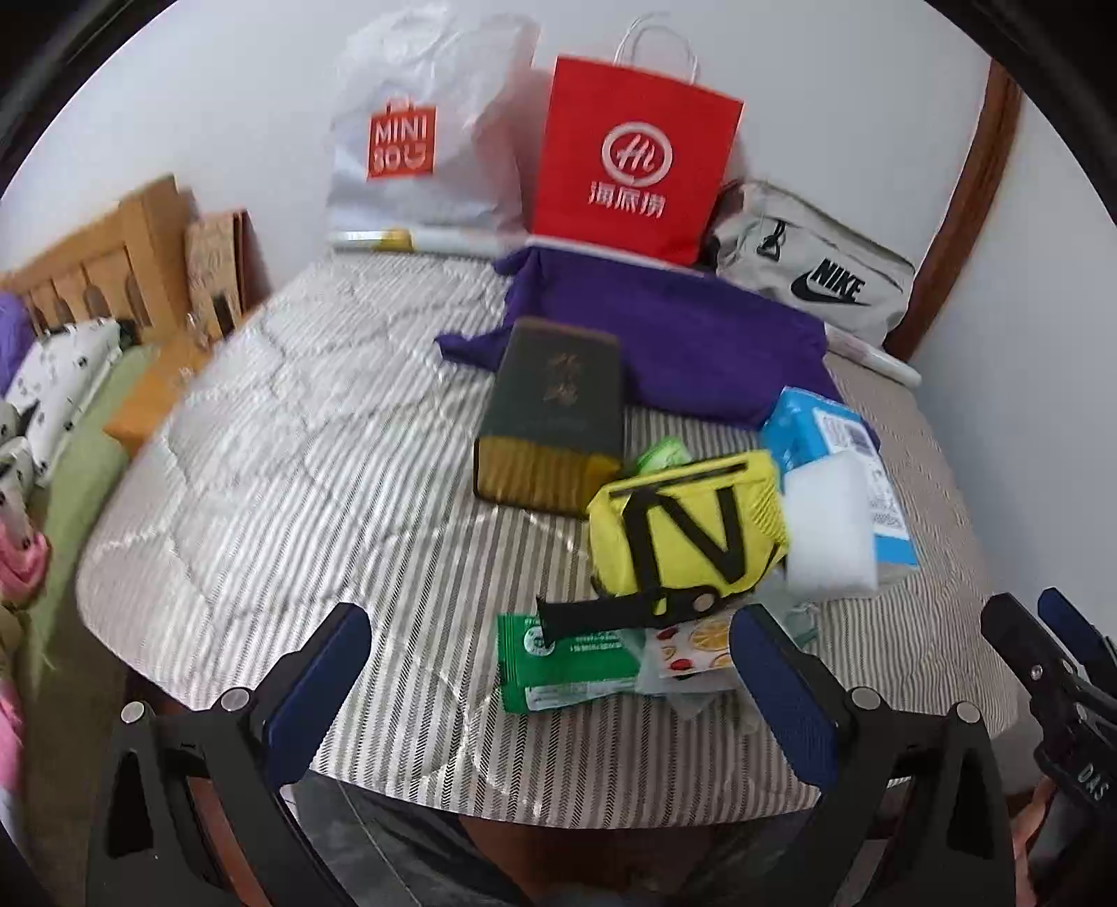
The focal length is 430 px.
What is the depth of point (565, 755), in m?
0.18
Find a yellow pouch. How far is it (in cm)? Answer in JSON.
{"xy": [688, 531], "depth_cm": 21.6}
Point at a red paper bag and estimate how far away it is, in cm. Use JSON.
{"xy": [629, 161], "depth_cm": 40.6}
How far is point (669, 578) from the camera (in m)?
0.21
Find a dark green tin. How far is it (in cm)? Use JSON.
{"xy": [556, 409], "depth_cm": 23.3}
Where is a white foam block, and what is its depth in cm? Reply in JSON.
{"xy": [831, 524], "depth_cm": 20.4}
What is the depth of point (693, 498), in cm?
21.9
